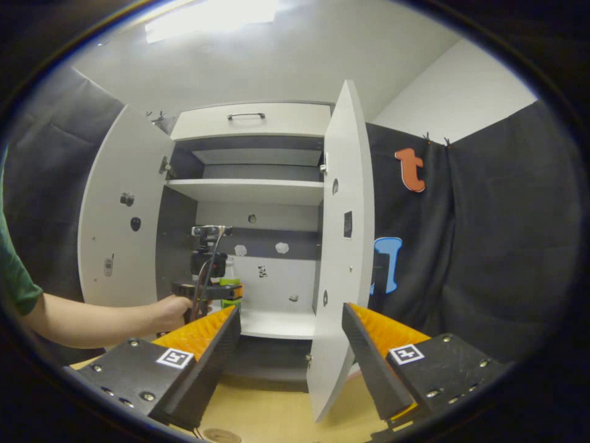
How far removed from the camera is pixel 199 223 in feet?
2.499

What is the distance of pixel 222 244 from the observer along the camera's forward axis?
75.9 centimetres

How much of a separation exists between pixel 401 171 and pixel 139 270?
1.153 metres

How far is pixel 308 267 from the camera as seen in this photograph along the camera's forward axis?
2.478 feet

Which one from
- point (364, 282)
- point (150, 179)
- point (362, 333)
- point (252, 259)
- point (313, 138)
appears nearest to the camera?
point (362, 333)

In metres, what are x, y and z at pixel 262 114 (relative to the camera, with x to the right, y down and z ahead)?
(-0.093, -0.363, 0.506)

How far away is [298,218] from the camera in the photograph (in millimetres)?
779

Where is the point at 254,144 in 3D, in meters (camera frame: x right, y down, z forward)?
(-0.128, -0.278, 0.577)

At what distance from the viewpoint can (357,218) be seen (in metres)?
0.243

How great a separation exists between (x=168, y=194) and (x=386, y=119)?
7.501ft

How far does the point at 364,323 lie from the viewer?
0.360 ft

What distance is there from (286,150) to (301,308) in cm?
68.5

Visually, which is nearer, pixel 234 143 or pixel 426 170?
pixel 234 143

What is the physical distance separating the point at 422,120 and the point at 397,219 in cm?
120.8

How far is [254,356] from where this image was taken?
1.909 feet

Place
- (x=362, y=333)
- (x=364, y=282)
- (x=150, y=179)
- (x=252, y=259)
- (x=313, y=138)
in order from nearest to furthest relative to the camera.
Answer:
1. (x=362, y=333)
2. (x=364, y=282)
3. (x=150, y=179)
4. (x=313, y=138)
5. (x=252, y=259)

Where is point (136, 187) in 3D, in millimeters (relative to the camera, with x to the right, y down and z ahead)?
(-381, -96, 359)

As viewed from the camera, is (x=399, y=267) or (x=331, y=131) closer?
(x=331, y=131)

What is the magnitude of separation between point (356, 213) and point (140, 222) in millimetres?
490

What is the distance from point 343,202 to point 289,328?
0.475 metres

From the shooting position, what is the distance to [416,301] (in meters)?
0.827

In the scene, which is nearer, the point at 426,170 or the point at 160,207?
the point at 160,207

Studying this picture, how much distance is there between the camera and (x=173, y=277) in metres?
0.568
